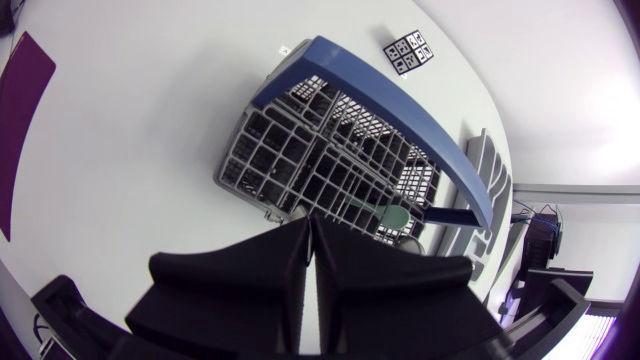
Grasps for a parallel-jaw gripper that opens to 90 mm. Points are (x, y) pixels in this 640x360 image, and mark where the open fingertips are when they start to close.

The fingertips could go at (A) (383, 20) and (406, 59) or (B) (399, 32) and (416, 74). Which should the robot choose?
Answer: B

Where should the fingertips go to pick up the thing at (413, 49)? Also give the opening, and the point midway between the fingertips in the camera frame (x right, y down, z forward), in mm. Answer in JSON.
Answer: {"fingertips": [[397, 33], [419, 71]], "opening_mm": 85, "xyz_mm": [184, -208, 360]}

